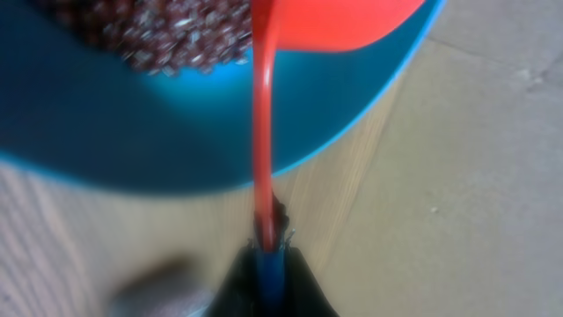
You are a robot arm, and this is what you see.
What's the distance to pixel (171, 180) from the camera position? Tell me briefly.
The range from the camera to pixel (171, 180) is 0.094m.
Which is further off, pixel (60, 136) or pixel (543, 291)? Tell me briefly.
Ranking pixel (60, 136) and pixel (543, 291) by depth, the farther comes out as pixel (543, 291).
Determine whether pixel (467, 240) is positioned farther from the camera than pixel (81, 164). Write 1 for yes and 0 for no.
1
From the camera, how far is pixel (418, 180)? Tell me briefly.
The depth of pixel (418, 180) is 0.393m.
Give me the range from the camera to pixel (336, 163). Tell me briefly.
The camera sees pixel (336, 163) at a depth of 0.371m.
